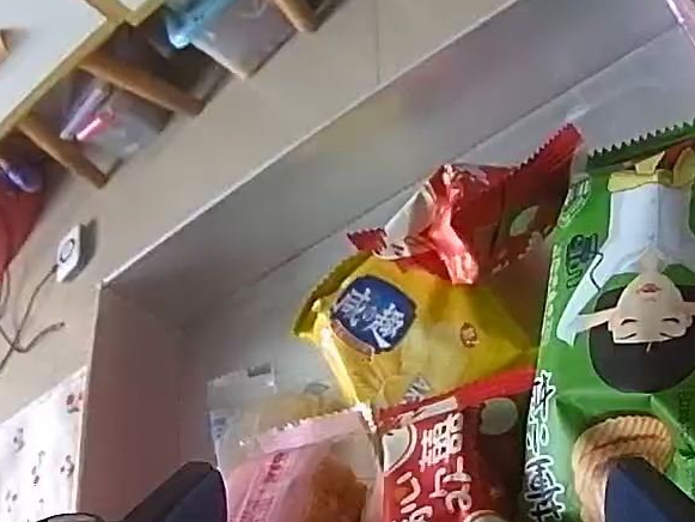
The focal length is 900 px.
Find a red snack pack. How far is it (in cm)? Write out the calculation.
Pixel: (463, 223)
Opposite edges: (451, 165), (507, 261)
Size in the image = sqrt((507 - 451)**2 + (261 - 165)**2) = 111 px
True size ~ 3.1 cm
Distance from the camera = focal length * true size / size in the image = 900 * 3.1 / 111 = 25.1 cm
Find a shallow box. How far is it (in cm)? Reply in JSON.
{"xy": [609, 44], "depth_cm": 29.2}
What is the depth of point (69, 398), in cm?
42.5
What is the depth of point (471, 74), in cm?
29.7
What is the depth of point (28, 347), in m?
1.252
